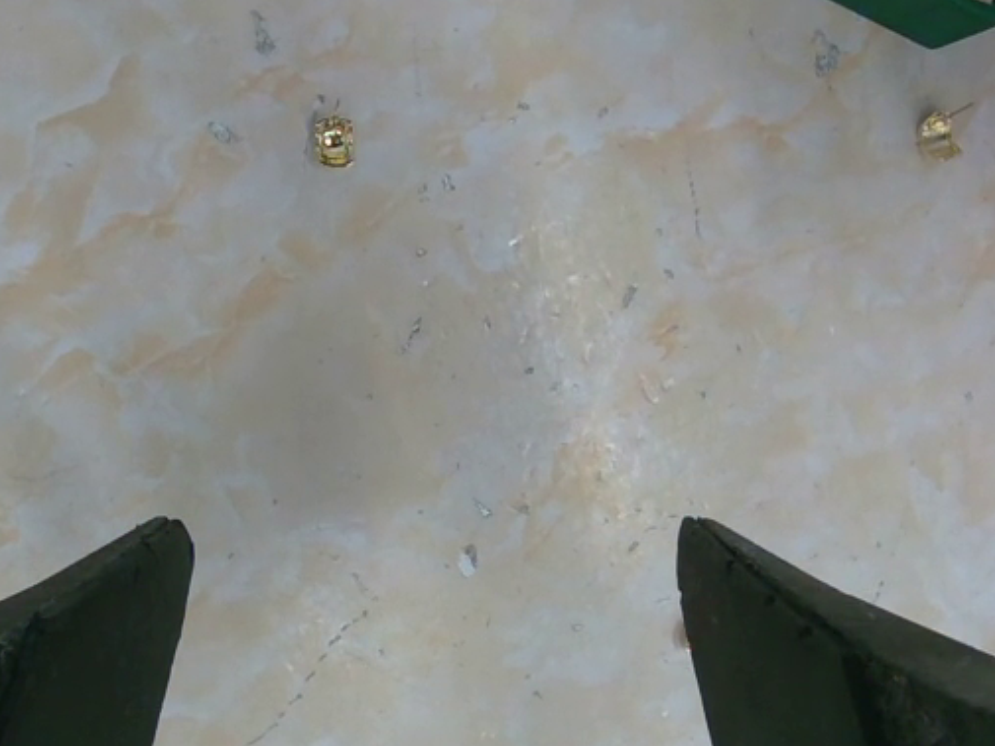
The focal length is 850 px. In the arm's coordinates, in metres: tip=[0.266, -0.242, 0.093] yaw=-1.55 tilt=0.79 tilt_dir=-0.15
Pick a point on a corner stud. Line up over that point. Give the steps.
Corner stud: pixel (938, 130)
Going straight down, the gripper lands at: (376, 476)
Offset right in the image ≈ 0.162 m
Offset up in the image ≈ 0.099 m
Image right, in the arm's axes = (cos(yaw), sin(yaw)) = (cos(-1.55), sin(-1.55)) = (0.021, -1.000)
Image up, in the arm's axes = (-sin(yaw), cos(yaw)) = (1.000, 0.021)
Move = offset right × image right + offset up × image up = 0.162 × (0.021, -1.000) + 0.099 × (1.000, 0.021) = (0.102, -0.160) m
New position = tip + move = (0.266, -0.242) + (0.102, -0.160) = (0.368, -0.402) m
Length of the move = √(0.102² + (-0.160)²) = 0.190 m
Already lined up (within 0.02 m)? 0.190 ≥ 0.02, so no
